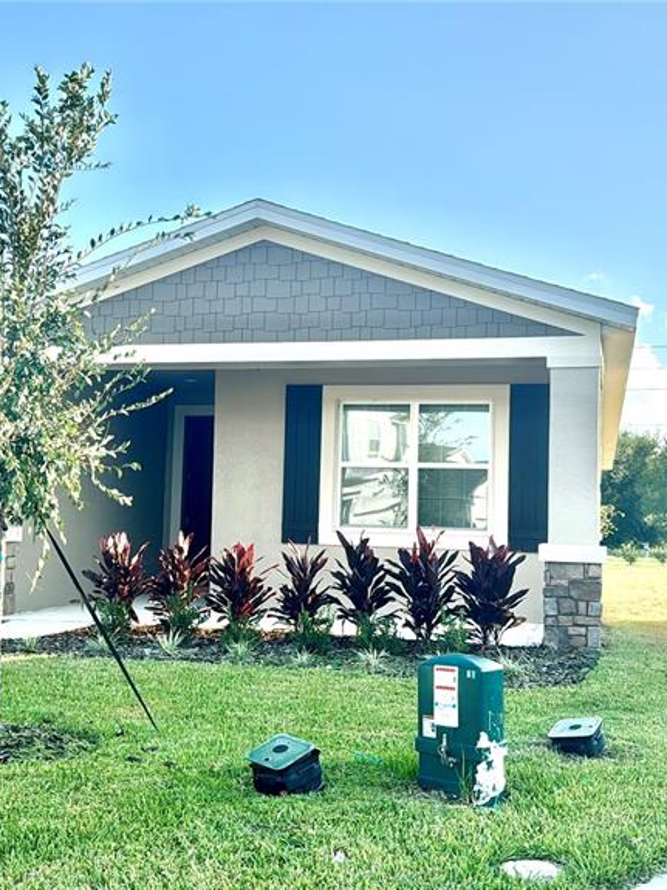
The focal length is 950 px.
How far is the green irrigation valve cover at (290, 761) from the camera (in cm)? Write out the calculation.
Endpoints: (247, 763), (322, 763)
Actual size ≈ 34.5 cm
Apparent size = 322 - 247 = 75 px
Distance from the camera = focal length · actual size / apparent size = 950 · 34.5 / 75 = 437.0 cm
